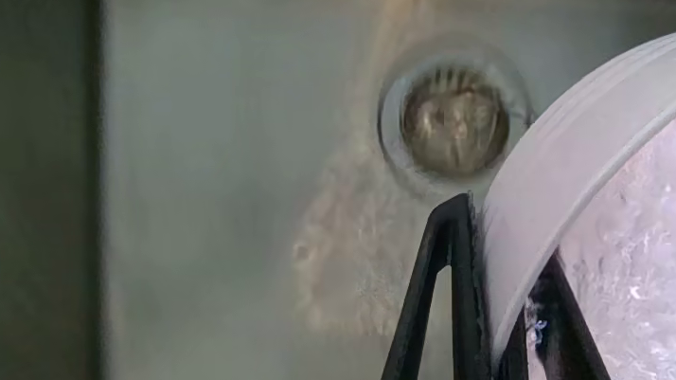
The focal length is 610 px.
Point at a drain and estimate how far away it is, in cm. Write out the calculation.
Position in the image: (453, 100)
Edge pixels: (405, 183), (491, 49)
Apparent size = √((491 - 405)² + (183 - 49)²) = 159 px
Real size ≈ 11.7 cm
Distance = focal length × real size / apparent size = 610 × 11.7 / 159 = 44.9 cm
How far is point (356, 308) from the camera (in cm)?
43.9
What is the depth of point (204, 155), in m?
0.409
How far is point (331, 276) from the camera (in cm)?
43.5
